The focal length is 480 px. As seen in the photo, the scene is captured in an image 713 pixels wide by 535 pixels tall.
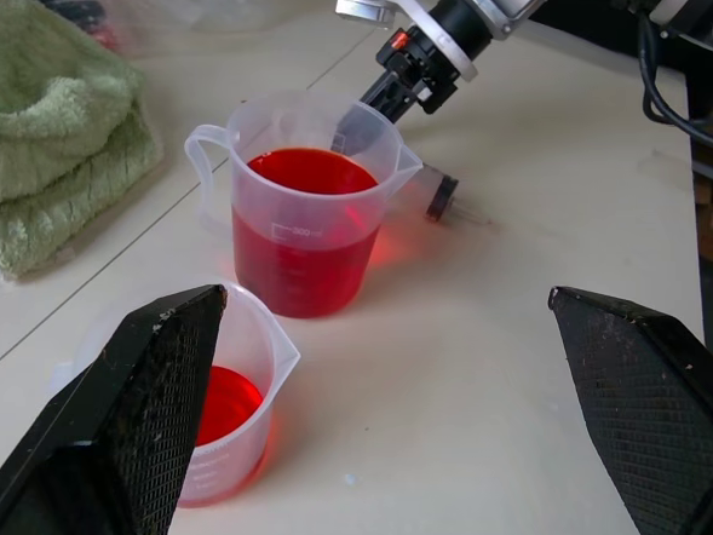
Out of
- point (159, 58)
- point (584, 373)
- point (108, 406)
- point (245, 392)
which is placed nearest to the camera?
point (108, 406)

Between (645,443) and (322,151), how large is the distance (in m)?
0.257

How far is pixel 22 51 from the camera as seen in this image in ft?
1.108

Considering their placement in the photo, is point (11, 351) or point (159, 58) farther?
point (159, 58)

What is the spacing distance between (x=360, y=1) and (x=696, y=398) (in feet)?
1.106

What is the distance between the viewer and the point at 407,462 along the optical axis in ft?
0.828

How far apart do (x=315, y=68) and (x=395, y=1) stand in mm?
194

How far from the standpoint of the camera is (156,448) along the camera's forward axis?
0.222 ft

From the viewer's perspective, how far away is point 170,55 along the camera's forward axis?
0.466m

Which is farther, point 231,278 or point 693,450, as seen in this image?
point 231,278

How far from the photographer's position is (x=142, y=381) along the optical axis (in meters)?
0.064

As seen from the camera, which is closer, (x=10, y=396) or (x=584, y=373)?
(x=584, y=373)

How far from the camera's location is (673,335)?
0.072 m

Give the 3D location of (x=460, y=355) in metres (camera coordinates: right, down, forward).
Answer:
(0.065, 0.055, 0.303)

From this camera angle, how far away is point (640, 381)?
0.240 ft

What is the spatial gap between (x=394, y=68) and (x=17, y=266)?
0.271 metres

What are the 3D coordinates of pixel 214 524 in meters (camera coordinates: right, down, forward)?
(-0.065, 0.118, 0.218)

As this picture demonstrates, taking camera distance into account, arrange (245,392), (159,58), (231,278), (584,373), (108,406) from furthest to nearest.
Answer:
(159,58)
(231,278)
(245,392)
(584,373)
(108,406)

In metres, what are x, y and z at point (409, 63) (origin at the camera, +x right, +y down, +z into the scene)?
(0.037, -0.142, 0.330)

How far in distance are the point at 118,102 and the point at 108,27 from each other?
151 millimetres

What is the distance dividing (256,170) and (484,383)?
0.616 feet

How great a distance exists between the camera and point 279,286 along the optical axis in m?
0.275

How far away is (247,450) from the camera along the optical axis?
0.648 feet
